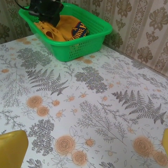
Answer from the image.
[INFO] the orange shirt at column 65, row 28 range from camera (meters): 0.564
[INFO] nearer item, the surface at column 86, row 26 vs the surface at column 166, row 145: surface at column 166, row 145
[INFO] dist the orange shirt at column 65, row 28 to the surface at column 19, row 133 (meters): 0.542
